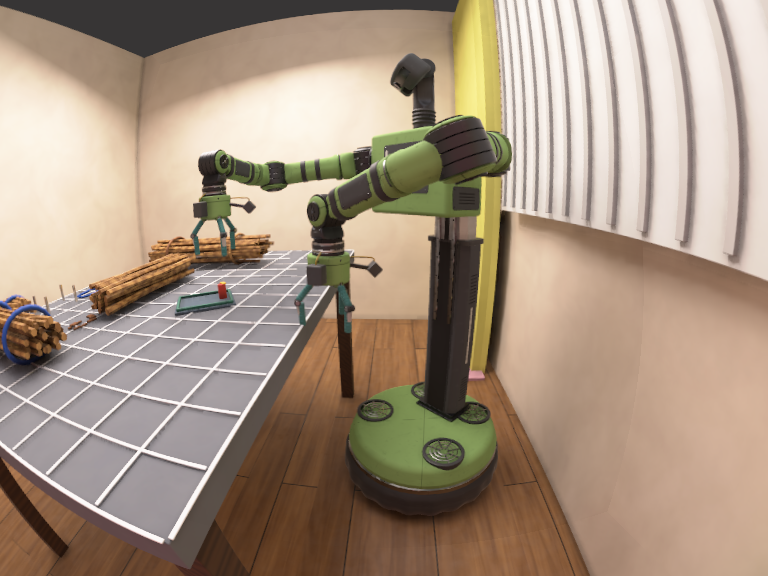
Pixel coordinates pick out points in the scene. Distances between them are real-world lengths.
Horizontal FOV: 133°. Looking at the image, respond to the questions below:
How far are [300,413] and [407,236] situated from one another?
1.56 metres

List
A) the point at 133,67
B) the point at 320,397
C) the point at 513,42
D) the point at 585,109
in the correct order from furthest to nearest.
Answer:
the point at 133,67 → the point at 320,397 → the point at 513,42 → the point at 585,109

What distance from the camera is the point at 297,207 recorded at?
2.49m

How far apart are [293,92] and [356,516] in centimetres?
272.3

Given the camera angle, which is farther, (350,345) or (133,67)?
(133,67)

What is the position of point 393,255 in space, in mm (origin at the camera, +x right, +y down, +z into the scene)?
(74, -254, 2573)

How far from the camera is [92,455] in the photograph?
244 mm

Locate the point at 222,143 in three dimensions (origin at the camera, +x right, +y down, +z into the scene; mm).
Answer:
(-1343, -1202, 2345)

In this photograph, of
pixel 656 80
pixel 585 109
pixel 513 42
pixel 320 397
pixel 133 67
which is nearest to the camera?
pixel 656 80

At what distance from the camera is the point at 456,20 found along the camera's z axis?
1.85 meters

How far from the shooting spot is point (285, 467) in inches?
45.11

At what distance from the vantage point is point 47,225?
4.732ft

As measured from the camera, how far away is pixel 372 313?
2.71 m

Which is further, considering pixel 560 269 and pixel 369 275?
pixel 369 275

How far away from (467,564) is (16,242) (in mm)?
2915

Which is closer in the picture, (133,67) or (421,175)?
(421,175)

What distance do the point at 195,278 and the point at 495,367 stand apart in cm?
165.3

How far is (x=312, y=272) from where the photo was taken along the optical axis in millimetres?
581

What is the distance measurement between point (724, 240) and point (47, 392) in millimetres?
1107

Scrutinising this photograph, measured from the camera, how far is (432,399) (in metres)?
1.16

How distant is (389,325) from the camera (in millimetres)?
2596

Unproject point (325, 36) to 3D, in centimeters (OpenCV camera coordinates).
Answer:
(-46.7, -201.0, 208.2)

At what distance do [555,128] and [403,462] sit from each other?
3.824 feet
